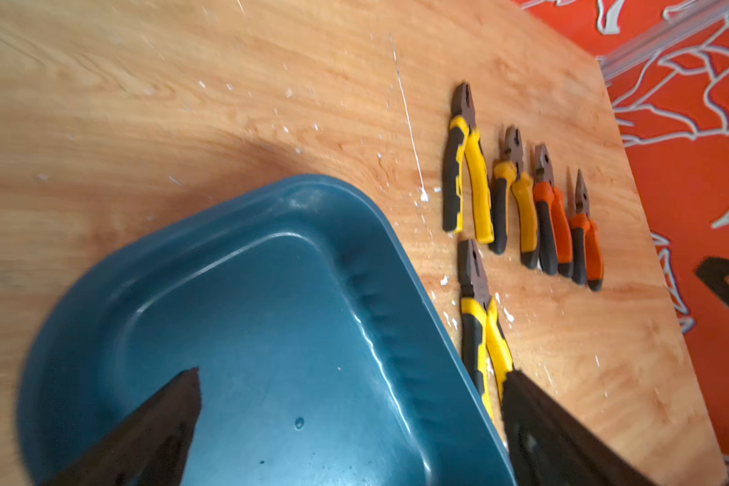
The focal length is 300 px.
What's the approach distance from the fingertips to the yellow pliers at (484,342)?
Around 126 mm.
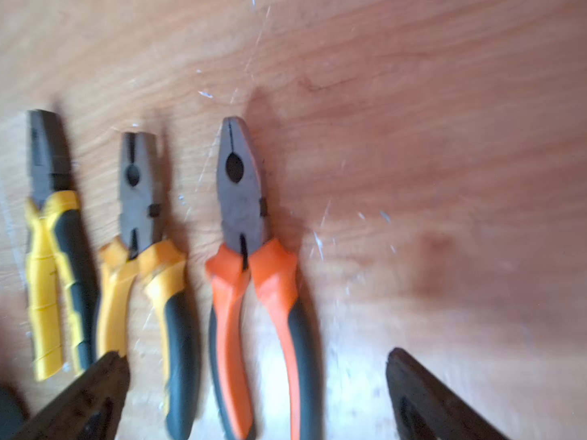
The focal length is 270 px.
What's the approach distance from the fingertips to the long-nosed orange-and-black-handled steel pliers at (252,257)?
Around 38 mm.
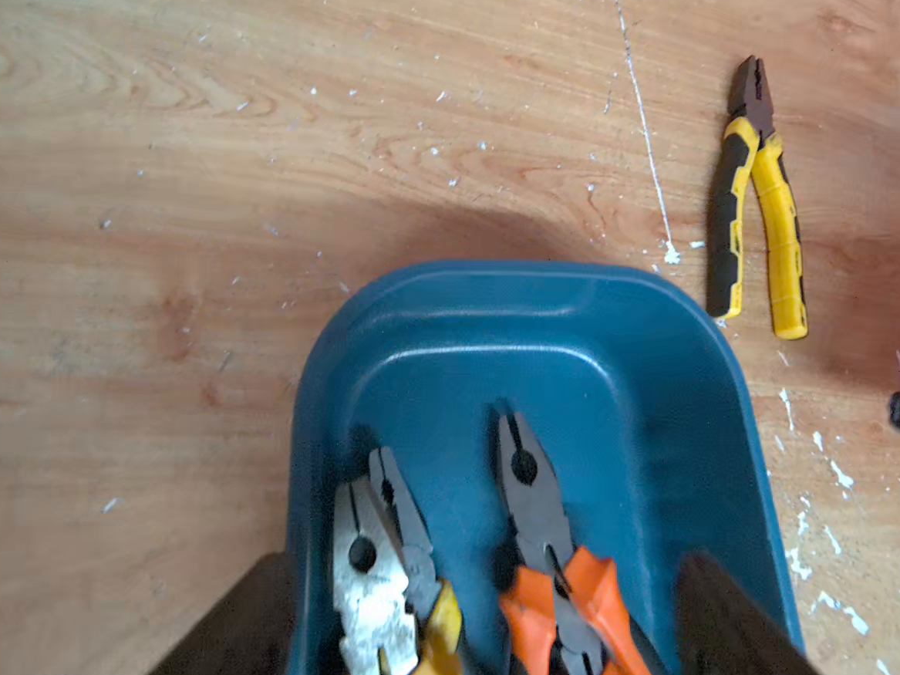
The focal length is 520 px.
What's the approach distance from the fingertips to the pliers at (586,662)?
Around 53 mm.
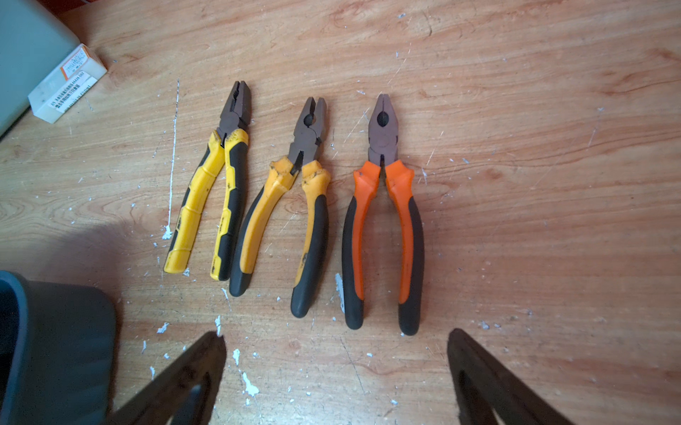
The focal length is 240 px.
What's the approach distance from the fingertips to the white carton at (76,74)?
Around 275 mm.
